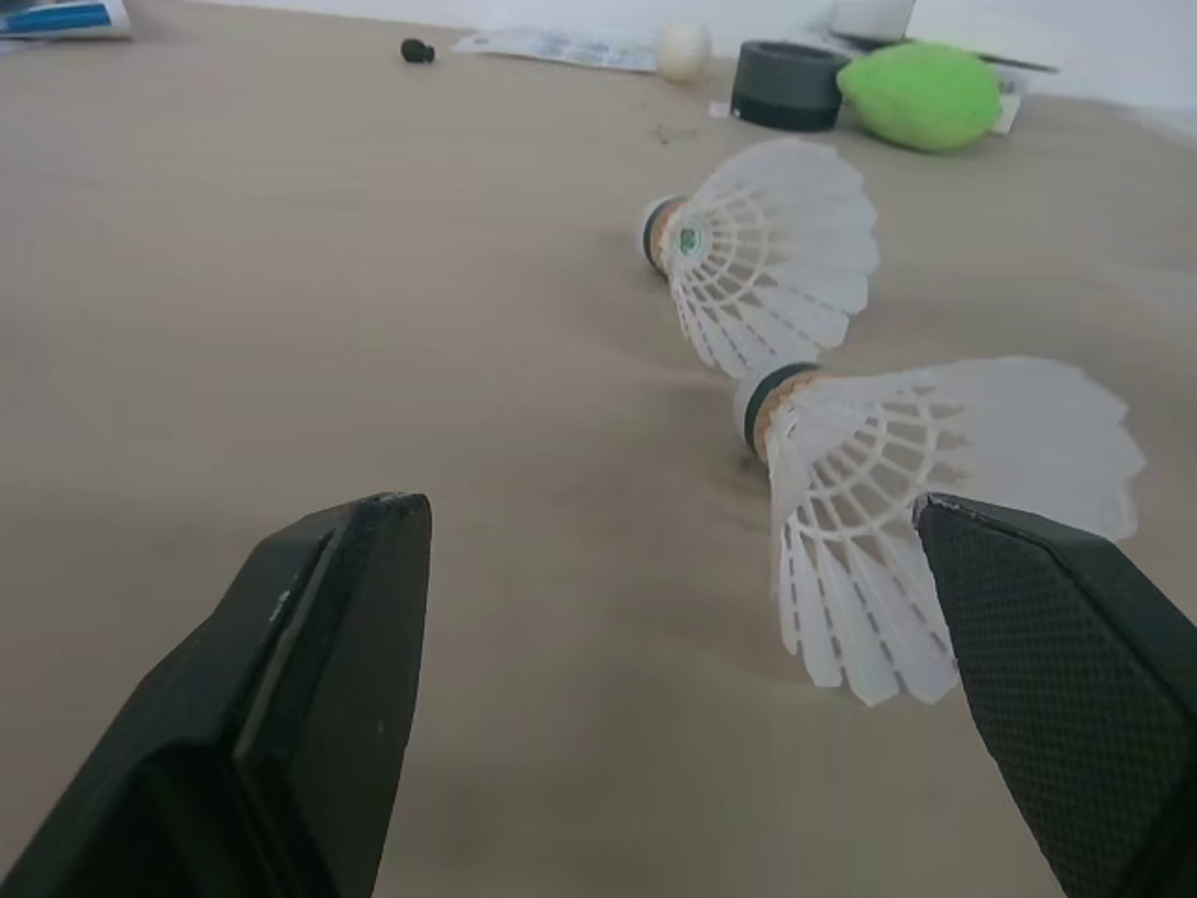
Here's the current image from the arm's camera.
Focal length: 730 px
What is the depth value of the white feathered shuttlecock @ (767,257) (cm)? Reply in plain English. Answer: The estimated depth of the white feathered shuttlecock @ (767,257) from the camera is 20.4 centimetres.
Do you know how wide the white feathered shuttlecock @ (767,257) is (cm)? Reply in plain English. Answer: Side to side, the width of the white feathered shuttlecock @ (767,257) is about 5.8 centimetres.
